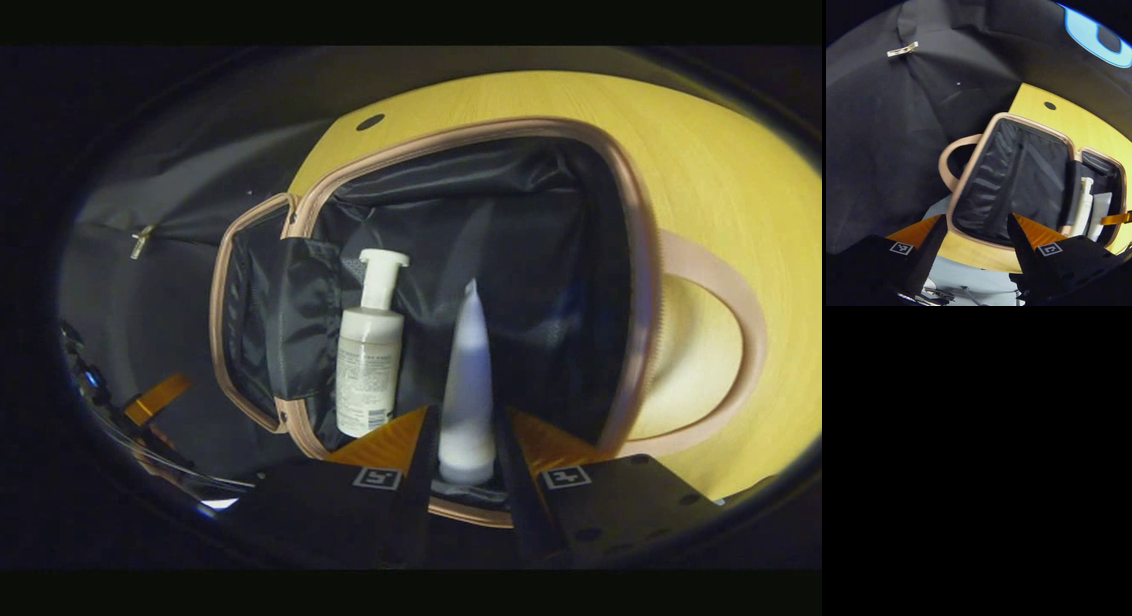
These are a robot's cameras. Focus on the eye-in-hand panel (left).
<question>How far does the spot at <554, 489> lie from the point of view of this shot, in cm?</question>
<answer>5.0 centimetres or so.</answer>
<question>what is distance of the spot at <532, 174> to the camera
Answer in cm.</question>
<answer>I'd say 14.0 centimetres.</answer>
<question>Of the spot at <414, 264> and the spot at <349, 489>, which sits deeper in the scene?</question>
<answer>The spot at <414, 264> lies farther out.</answer>
